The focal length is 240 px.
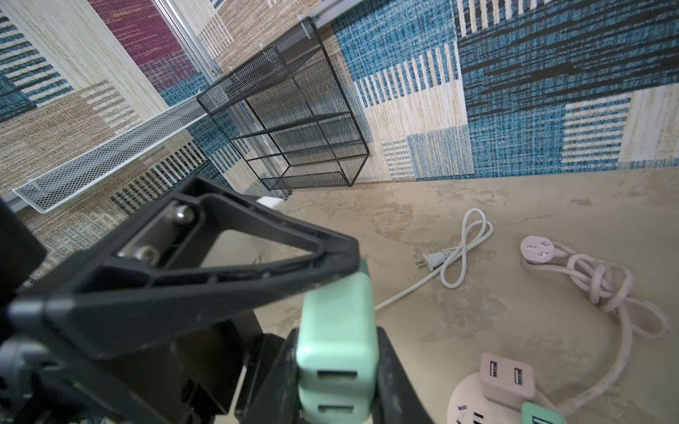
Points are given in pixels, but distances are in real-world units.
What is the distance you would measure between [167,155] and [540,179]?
2.799 ft

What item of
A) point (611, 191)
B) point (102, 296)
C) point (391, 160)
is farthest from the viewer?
point (391, 160)

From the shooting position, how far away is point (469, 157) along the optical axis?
51.5 cm

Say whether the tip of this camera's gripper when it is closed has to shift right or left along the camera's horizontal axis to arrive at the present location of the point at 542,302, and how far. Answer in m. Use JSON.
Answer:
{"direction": "right", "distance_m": 0.260}

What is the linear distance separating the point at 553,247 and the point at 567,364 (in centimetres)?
12.9

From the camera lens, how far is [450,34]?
0.402m

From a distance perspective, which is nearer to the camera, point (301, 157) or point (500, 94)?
point (500, 94)

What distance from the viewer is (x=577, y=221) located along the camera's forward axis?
0.350 m

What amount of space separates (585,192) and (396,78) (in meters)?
0.369

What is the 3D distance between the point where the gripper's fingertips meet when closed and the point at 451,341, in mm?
290

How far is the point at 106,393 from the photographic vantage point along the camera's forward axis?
3.28 inches

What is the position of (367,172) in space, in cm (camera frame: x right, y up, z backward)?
(9.1, 9.8, -68.4)

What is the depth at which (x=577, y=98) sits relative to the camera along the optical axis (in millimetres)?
375

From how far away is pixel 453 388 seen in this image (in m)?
0.278

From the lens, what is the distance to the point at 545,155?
0.443 m

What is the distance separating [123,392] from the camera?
8.3 centimetres

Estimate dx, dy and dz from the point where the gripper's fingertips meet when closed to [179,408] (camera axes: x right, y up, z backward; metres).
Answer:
(-0.067, -0.031, -0.010)

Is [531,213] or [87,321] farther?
[531,213]

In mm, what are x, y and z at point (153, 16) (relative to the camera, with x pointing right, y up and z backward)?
(-473, 468, -619)

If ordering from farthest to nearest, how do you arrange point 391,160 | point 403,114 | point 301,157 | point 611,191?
1. point 301,157
2. point 391,160
3. point 403,114
4. point 611,191

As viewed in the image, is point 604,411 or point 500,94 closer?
point 604,411

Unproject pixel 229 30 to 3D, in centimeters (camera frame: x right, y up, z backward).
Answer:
(-26.8, 42.1, -60.3)

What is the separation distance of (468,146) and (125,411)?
1.907ft

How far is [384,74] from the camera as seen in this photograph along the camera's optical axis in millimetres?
497

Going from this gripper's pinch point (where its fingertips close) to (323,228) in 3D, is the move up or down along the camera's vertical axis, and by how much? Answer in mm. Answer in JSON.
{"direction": "up", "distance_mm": 43}

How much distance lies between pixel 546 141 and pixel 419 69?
260 mm

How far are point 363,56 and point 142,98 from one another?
0.558 meters
